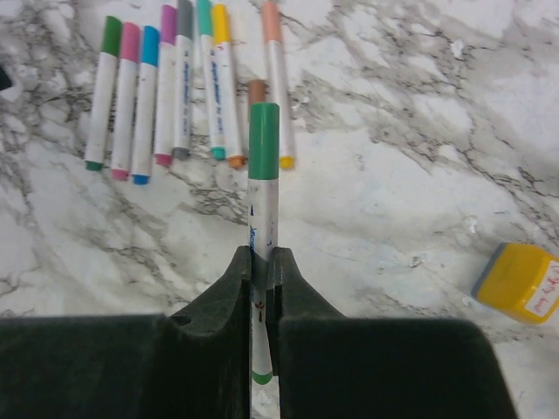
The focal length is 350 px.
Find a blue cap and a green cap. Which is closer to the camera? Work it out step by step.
Blue cap: pixel (150, 45), depth ≈ 26.2 cm
Green cap: pixel (265, 113), depth ≈ 13.3 cm
Comparison: 13.3 < 26.2
Answer: green cap
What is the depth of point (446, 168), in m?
0.234
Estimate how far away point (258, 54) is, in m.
0.258
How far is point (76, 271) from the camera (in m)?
0.273
